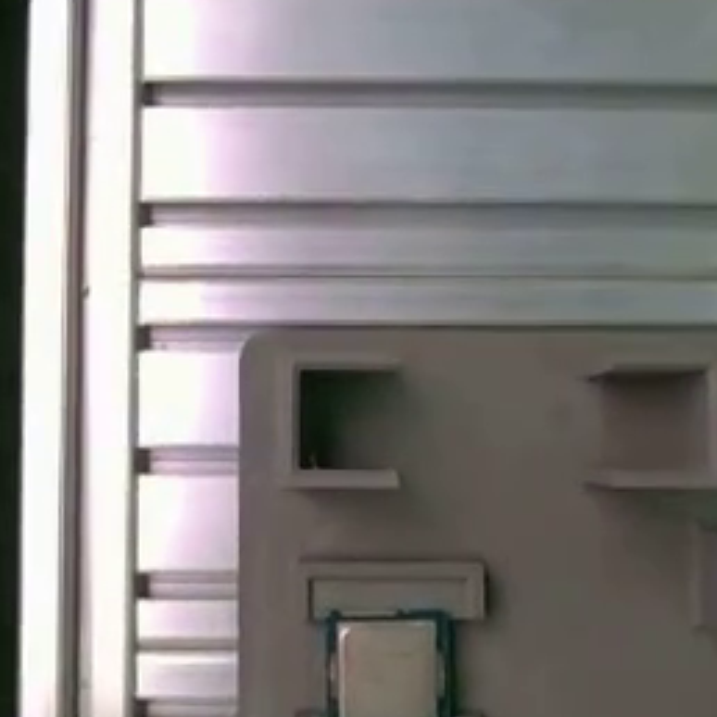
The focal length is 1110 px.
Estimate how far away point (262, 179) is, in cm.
36.2
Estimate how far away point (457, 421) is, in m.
0.35
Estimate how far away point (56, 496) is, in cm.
35.3
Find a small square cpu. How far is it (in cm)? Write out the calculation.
Position in the image: (387, 657)
Edges: (329, 672), (451, 672)
Span in the image = 451 - 329 = 122 px
Actual span ~ 3.7 cm
Depth = focal length * actual span / span in the image = 1110 * 3.7 / 122 = 33.7 cm
